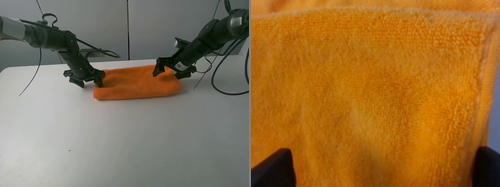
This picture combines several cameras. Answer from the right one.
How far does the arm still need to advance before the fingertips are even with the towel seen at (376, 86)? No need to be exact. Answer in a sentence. Only counting the approach direction, the towel seen at (376, 86) is forward of the fingertip plane by 3 centimetres.
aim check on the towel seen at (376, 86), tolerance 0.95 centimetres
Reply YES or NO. NO.
